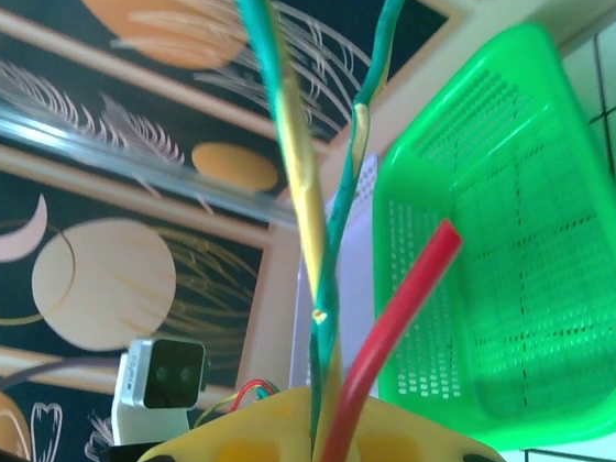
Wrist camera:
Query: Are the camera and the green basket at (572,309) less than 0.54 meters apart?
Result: Yep
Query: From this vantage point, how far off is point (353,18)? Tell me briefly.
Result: Estimated at 0.522 meters.
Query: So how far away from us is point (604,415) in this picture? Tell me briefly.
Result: Roughly 0.236 meters.
